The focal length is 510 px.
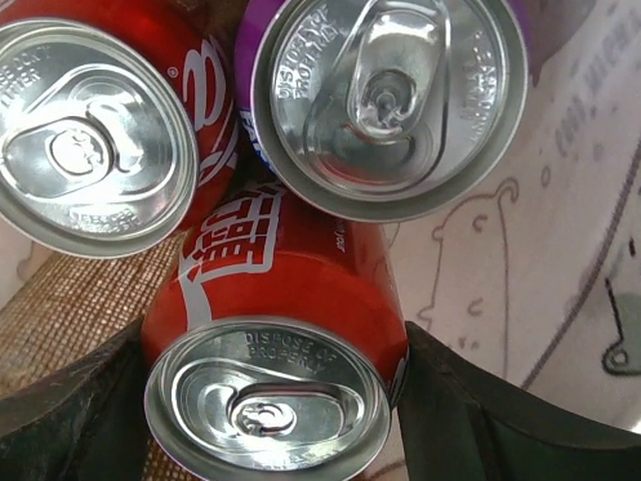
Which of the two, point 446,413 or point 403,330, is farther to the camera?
point 403,330

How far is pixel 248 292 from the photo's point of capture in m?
0.101

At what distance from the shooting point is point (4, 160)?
0.361ft

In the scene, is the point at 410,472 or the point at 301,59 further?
the point at 410,472

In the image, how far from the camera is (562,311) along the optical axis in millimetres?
102

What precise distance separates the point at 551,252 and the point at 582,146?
22 millimetres

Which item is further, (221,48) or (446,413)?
(221,48)

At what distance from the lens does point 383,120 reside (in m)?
0.106

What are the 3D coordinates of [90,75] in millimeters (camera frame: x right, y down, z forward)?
(-47, -34, 101)

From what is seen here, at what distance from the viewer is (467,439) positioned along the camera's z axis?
85 millimetres

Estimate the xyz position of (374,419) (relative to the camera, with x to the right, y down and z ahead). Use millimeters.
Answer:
(12, 39, 109)

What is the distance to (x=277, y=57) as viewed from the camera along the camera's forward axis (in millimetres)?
101

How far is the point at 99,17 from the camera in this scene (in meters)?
0.101

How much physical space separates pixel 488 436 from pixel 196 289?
0.061 metres

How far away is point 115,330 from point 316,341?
0.080 m

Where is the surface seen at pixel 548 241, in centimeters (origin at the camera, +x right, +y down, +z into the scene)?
(4.9, 0.0, 11.1)

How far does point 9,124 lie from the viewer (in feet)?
0.349

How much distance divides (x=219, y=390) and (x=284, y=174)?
4.8 cm

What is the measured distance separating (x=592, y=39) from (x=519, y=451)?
0.085 m

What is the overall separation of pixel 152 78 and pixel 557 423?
9.6 cm

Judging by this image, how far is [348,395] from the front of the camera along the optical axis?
106 mm
